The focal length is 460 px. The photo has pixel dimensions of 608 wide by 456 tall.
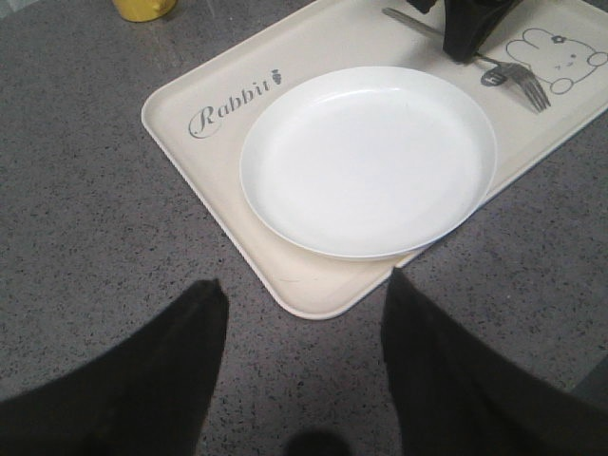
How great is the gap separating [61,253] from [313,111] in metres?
0.23

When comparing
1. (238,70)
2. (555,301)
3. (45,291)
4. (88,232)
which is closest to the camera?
(555,301)

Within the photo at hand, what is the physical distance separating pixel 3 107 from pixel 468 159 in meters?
0.44

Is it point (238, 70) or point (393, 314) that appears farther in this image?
point (238, 70)

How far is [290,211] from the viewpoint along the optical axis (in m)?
0.34

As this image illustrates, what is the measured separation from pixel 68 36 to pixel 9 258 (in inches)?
10.80

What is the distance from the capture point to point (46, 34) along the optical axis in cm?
52.0

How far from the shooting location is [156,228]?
35.8 cm

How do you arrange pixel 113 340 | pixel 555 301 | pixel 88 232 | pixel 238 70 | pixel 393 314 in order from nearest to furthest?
pixel 393 314
pixel 555 301
pixel 113 340
pixel 88 232
pixel 238 70

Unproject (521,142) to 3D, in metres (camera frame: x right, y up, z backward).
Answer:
(0.165, 0.050, -0.358)

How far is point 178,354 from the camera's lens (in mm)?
90

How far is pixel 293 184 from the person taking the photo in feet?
1.17

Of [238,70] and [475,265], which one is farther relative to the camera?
[238,70]

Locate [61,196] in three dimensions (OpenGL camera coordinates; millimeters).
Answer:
(-201, 9, -387)

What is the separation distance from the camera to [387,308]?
4.85 inches

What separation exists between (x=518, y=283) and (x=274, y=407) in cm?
17.1

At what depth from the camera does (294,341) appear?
0.974 ft

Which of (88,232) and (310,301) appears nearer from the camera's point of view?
(310,301)

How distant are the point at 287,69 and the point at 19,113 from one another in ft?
0.86

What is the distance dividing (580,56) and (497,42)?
0.07 meters

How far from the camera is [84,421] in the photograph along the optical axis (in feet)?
0.21

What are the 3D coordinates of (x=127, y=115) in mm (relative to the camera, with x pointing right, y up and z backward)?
(-163, 84, -432)

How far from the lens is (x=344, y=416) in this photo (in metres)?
0.27
